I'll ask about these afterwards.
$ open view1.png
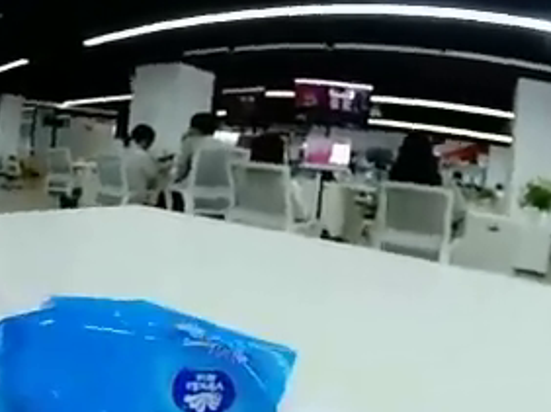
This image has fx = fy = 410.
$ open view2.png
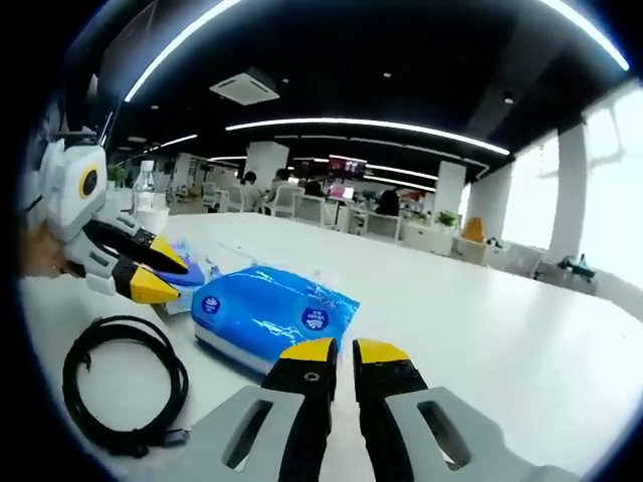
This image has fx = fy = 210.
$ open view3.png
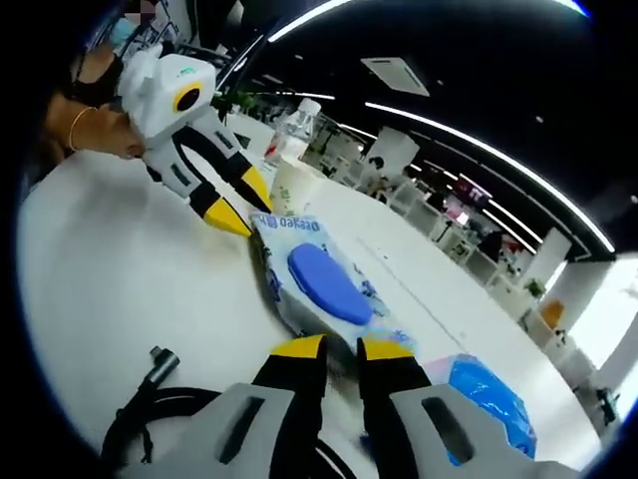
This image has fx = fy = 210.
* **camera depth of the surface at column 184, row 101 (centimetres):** 10
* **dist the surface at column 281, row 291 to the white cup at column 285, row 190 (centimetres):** 15
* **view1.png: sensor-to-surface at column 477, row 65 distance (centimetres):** 479
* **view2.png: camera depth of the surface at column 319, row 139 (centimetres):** 506
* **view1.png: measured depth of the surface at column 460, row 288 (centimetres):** 54
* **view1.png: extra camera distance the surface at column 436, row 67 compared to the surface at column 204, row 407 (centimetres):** 479
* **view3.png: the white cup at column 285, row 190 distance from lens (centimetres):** 26
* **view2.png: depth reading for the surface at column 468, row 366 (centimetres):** 18
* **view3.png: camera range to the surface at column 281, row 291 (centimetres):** 15
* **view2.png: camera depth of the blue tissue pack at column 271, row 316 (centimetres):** 15
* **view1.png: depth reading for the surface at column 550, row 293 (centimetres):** 54
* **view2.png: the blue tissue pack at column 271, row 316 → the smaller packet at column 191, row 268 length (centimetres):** 20
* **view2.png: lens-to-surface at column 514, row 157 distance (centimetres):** 315
